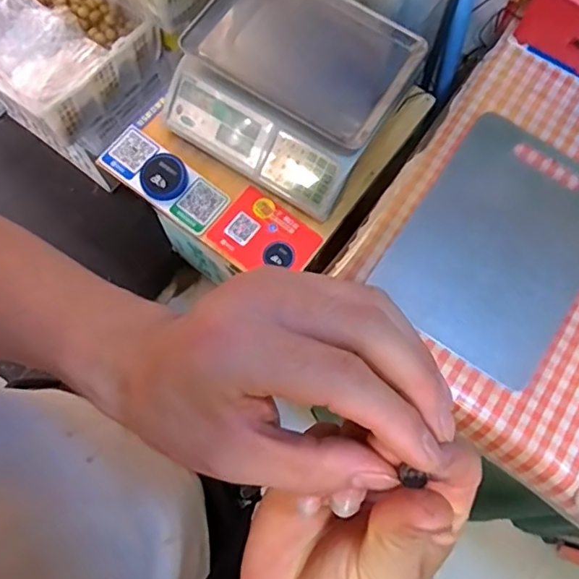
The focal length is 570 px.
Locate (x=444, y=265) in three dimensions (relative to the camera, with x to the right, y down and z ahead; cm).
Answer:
(21.2, -3.3, 76.3)

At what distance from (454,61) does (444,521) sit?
1059 millimetres

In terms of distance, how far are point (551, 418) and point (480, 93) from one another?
0.479 m

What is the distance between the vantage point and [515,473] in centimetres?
71.6

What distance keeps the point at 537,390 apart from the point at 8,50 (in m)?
1.191

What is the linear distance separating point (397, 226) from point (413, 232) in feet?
0.078

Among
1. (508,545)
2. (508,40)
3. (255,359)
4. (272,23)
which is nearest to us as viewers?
(255,359)

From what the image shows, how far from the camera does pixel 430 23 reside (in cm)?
106.9

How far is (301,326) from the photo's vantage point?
20.3cm

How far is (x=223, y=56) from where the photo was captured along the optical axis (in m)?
0.954

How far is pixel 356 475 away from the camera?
0.203 meters

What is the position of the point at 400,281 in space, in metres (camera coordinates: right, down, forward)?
(0.147, -0.011, 0.748)

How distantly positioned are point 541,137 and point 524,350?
0.324 metres

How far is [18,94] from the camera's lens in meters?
1.191

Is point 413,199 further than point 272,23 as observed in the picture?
No

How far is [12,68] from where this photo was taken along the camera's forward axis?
118.1 cm

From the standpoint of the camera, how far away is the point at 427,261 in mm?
764

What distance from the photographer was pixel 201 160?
3.279 ft

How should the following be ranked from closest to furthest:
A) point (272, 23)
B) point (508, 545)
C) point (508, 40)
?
1. point (508, 40)
2. point (272, 23)
3. point (508, 545)

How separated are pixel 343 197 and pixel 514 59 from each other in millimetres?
343

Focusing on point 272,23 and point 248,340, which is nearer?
point 248,340

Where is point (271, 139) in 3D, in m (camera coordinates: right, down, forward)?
(-0.029, -0.248, 0.924)

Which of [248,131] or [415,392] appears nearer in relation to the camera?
[415,392]
